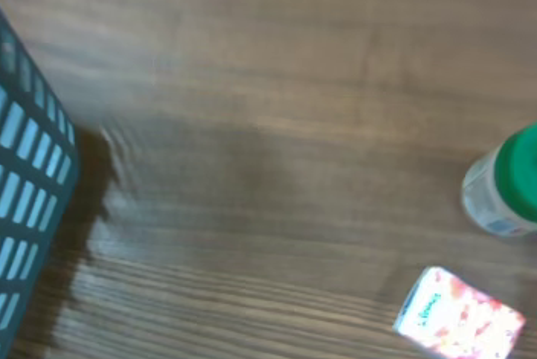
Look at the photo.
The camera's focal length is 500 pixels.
Question: What is the maximum extent of the red packet? Tell me briefly.
Answer: About 78 mm, I think.

Question: Teleop here, how wide is the red packet so I can set the jaws? Tell me briefly.
Answer: roughly 54 mm

Question: Camera-to-red packet range? Tell me briefly.
Answer: The depth is 350 mm.

